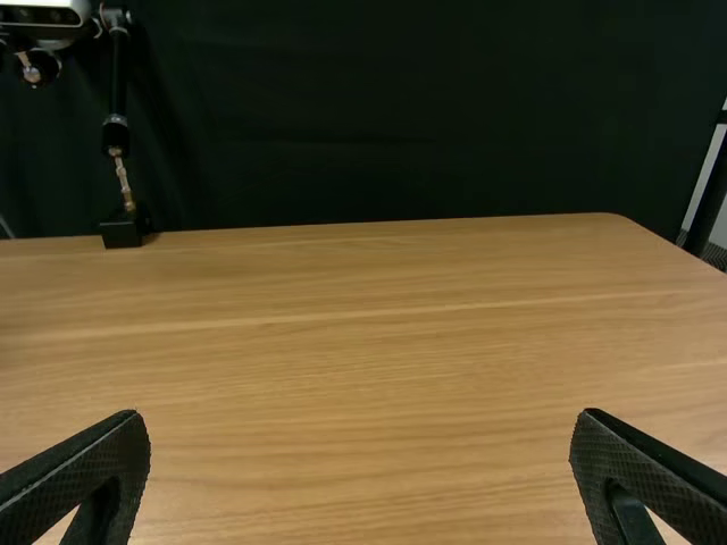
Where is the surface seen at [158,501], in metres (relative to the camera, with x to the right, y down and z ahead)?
(-0.117, 0.134, 0.257)

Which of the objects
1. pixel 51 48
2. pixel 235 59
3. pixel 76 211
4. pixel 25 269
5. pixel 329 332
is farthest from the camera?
pixel 76 211

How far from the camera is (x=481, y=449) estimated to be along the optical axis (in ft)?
0.949

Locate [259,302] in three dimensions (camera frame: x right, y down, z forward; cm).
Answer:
(-9.8, 2.8, 44.7)

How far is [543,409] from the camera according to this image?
0.320 metres

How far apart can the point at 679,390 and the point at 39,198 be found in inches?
32.71

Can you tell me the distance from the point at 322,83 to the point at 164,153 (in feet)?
0.872

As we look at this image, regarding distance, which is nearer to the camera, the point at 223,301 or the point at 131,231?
the point at 223,301

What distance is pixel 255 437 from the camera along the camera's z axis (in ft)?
0.979

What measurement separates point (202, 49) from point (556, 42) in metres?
0.509

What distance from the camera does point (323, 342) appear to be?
0.391 metres

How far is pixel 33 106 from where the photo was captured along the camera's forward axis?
60.8 cm

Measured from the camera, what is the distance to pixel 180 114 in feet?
2.140

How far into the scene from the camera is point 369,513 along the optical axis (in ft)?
0.821

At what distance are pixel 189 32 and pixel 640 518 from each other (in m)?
0.706

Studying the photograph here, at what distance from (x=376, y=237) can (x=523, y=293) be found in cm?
20.6

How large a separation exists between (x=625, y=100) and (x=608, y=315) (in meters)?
0.442

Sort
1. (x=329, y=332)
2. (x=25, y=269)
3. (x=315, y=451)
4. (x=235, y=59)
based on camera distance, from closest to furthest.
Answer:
(x=315, y=451) → (x=329, y=332) → (x=25, y=269) → (x=235, y=59)

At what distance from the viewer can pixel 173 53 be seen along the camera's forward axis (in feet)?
2.017

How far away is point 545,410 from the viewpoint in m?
0.319

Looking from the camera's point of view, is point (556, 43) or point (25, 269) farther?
point (556, 43)

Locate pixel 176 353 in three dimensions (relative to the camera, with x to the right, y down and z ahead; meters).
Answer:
(-0.154, 0.068, 0.377)
